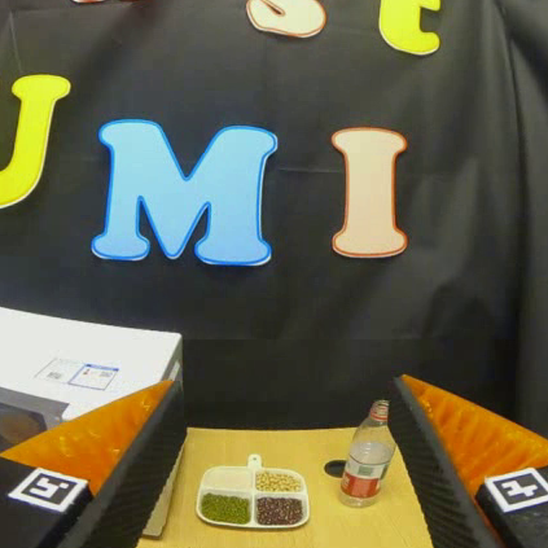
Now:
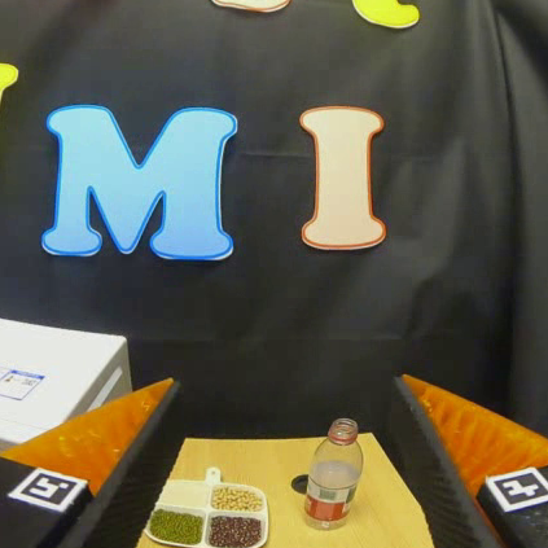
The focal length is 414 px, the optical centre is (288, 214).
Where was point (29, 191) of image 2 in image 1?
[80, 198]
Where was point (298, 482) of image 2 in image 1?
[331, 466]
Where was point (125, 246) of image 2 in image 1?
[171, 252]
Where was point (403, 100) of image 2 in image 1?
[424, 122]
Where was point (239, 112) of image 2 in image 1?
[278, 130]
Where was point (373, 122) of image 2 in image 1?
[398, 143]
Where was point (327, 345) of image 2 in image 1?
[352, 344]
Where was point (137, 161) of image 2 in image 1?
[185, 173]
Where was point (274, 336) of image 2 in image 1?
[305, 335]
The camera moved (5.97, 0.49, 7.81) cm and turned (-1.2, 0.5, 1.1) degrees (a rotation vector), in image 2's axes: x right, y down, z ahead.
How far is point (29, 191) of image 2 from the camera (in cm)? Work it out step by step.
Match in image 1: (80, 198)
Lens distortion: too large to triangulate
Estimated depth ≈ 63.4 cm
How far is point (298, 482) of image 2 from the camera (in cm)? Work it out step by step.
Match in image 1: (331, 466)
Lens distortion: too large to triangulate
Estimated depth ≈ 49.0 cm
